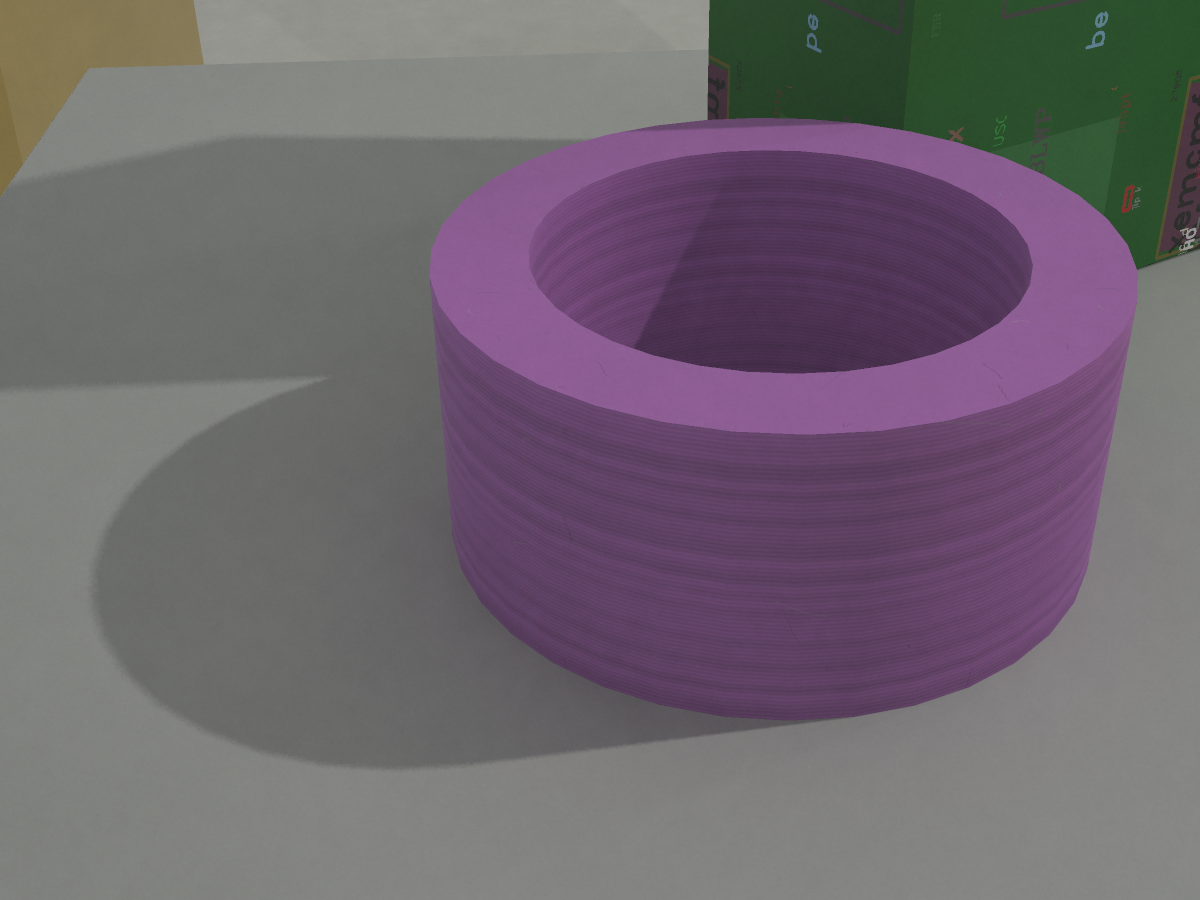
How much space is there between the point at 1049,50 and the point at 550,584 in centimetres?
14.6

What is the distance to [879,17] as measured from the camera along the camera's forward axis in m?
0.28

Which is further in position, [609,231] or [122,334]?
[122,334]

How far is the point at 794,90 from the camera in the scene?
31.0 cm

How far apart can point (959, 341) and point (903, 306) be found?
0.52 inches

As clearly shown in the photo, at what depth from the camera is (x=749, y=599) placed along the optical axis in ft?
0.70

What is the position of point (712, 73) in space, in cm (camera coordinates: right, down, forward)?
(2.4, -7.9, 33.4)

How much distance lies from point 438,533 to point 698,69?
226 mm

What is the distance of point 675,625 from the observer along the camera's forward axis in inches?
8.61

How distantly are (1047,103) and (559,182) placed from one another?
0.10m

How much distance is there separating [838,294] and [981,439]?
0.281ft

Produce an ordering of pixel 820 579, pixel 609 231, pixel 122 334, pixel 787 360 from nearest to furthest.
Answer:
pixel 820 579, pixel 609 231, pixel 787 360, pixel 122 334

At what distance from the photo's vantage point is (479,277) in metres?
0.24

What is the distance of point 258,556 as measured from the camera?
25.9 cm

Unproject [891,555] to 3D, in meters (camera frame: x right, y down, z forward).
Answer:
(0.039, 0.014, 0.210)

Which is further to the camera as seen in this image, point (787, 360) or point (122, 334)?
point (122, 334)

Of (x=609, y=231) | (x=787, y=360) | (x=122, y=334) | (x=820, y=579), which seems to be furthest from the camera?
(x=122, y=334)

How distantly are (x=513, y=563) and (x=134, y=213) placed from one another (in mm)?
185

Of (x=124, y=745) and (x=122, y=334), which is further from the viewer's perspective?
(x=122, y=334)

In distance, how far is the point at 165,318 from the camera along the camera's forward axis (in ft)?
1.08

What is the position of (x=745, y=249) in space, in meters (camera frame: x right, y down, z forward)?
(0.026, -0.036, 0.284)

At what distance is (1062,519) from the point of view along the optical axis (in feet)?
0.74

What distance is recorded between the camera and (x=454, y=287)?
0.23 meters
